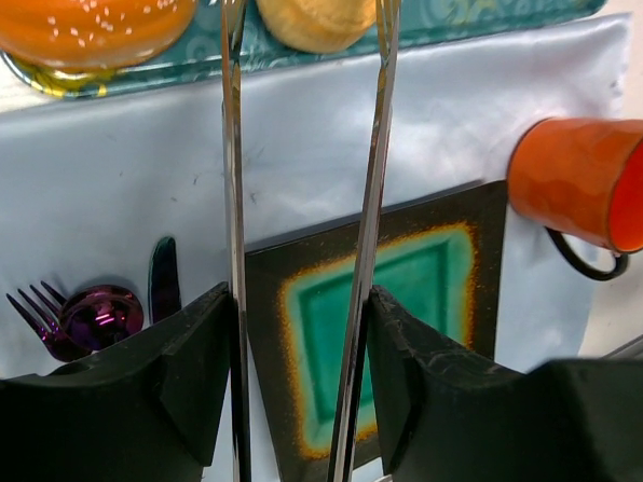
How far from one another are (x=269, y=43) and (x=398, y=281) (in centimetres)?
18.2

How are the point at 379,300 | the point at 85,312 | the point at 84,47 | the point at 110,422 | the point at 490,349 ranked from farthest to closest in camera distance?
the point at 490,349, the point at 85,312, the point at 84,47, the point at 379,300, the point at 110,422

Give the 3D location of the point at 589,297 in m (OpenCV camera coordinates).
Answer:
(0.272, 0.057, 0.429)

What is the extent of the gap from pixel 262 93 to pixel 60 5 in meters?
0.097

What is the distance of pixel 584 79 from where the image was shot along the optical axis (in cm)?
32.9

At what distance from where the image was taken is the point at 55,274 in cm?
21.2

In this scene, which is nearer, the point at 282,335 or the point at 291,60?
the point at 291,60

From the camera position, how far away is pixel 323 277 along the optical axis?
0.277 m

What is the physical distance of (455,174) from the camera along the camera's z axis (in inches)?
12.08

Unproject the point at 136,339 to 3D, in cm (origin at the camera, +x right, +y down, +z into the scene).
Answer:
(-4.1, 2.2, 9.3)

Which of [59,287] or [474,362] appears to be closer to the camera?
[474,362]

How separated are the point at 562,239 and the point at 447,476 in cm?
34.2

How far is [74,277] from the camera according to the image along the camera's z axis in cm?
21.7

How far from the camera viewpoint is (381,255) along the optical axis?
0.291 metres

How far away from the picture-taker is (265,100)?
0.737 feet

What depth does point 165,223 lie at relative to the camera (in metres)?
0.230

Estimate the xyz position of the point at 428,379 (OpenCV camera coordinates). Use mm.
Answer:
(17, 22, 68)

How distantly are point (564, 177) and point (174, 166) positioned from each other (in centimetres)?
25.3

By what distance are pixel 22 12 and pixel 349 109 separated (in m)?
0.159

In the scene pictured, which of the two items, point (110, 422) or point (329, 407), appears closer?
point (110, 422)

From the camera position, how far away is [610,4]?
1.064 ft

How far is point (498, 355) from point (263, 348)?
10.09 inches

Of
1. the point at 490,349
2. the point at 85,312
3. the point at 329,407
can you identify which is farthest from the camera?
the point at 490,349
